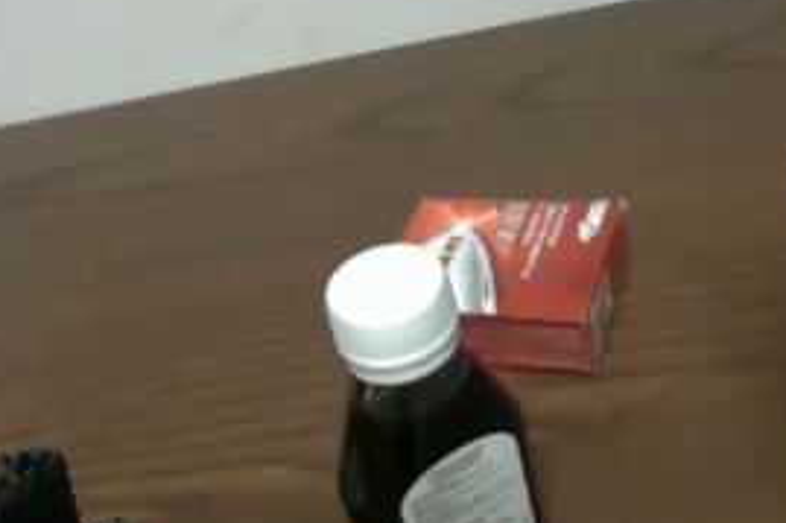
Q: Locate a white cap and estimate the distance from the camera (inches).
A: (x=395, y=311), 8.5 inches
